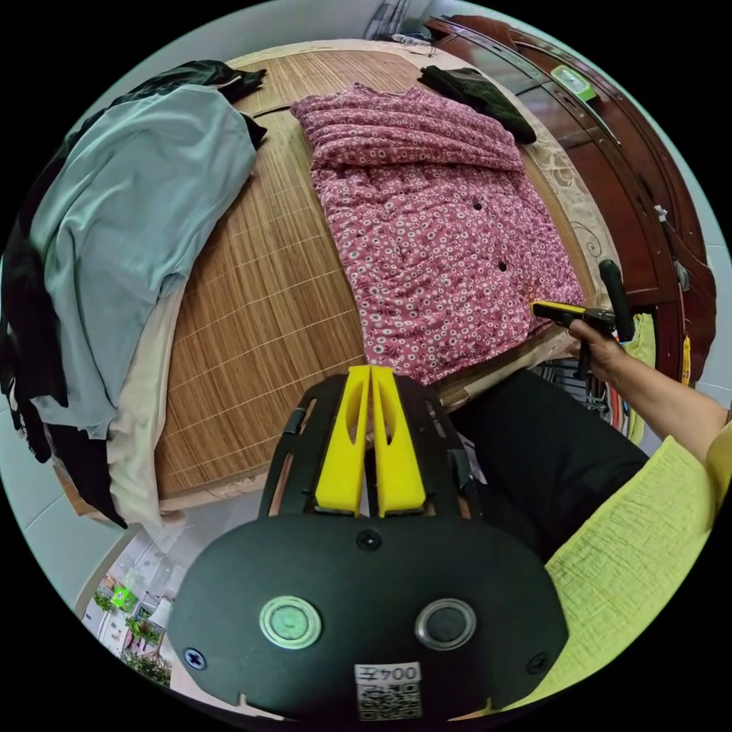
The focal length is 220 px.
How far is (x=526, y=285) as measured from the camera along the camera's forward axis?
1.157 ft

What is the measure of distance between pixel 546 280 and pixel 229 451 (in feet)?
2.393

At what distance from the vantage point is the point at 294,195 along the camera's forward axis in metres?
0.292

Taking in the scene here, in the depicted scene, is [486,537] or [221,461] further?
[221,461]

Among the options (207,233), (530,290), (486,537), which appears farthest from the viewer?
(530,290)

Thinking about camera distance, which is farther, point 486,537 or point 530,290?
point 530,290

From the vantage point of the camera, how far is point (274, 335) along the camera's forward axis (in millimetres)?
310

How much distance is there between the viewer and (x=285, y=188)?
28.7 centimetres

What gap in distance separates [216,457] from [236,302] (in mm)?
264

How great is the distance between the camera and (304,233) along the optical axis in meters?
0.304

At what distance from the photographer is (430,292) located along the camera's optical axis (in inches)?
12.47

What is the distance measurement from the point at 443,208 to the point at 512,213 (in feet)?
0.635

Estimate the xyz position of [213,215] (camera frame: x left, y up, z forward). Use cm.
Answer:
(26.1, 26.5, 24.5)

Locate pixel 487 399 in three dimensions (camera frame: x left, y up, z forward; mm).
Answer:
(-257, -56, 421)

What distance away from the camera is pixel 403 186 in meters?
0.291

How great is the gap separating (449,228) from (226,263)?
1.263 ft

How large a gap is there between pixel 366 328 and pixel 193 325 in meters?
0.292

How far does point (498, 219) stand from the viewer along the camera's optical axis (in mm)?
323

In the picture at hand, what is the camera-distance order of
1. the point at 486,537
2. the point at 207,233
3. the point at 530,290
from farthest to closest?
the point at 530,290, the point at 207,233, the point at 486,537

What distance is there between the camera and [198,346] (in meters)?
0.290

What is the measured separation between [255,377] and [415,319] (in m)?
0.264

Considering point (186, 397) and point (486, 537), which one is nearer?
point (486, 537)

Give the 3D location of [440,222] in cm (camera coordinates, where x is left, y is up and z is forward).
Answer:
(-12.3, 25.7, 30.2)
